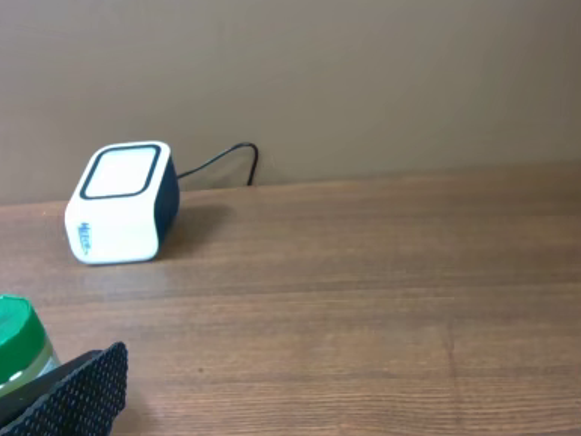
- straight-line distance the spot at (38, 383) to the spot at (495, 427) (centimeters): 27.5
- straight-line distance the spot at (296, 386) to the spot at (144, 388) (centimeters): 10.8
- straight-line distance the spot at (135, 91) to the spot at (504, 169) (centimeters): 46.6
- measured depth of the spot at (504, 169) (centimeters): 58.6
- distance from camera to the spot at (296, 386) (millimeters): 337
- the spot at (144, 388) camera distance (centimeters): 36.1
